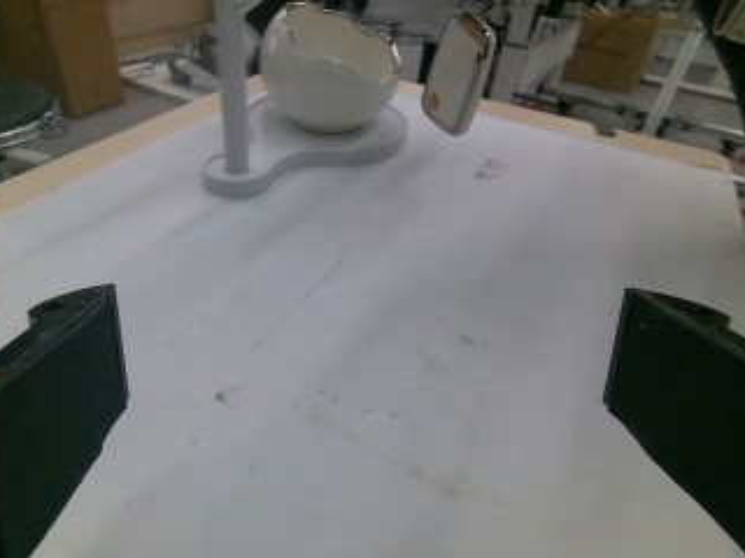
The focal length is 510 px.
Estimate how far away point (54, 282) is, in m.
0.322
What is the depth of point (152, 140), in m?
0.529
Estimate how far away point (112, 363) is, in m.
0.080
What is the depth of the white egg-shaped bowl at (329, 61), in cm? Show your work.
Actual size ≈ 12.3 cm
Edge pixels: (264, 40), (387, 101)
Size in the image = √((387 - 264)² + (101 - 40)²) = 137 px
Distance from the camera = focal length · actual size / size in the image = 510 · 12.3 / 137 = 45.8 cm
